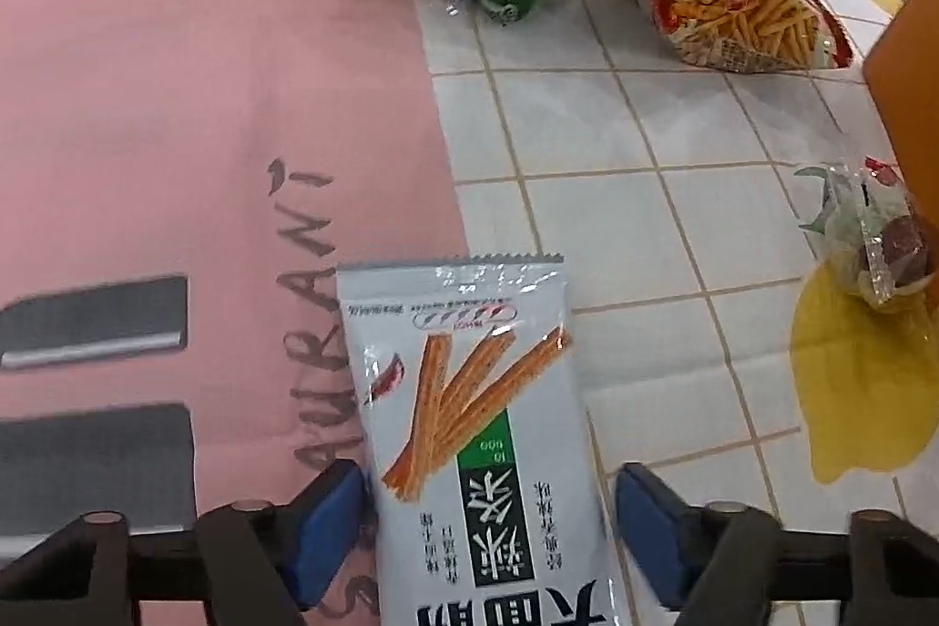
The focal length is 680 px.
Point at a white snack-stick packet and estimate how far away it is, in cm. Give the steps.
Position in the image: (492, 525)
Opposite edges: (374, 485), (590, 457)
Size in the image = √((590 − 374)² + (485 − 457)²) = 218 px
True size ≈ 5.0 cm
Distance from the camera = focal length × true size ÷ size in the image = 680 × 5.0 ÷ 218 = 15.6 cm
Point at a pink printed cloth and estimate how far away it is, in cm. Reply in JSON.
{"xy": [194, 93], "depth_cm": 20.6}
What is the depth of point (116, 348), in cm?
16.5
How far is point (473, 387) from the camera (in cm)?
16.1
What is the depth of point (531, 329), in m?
0.170
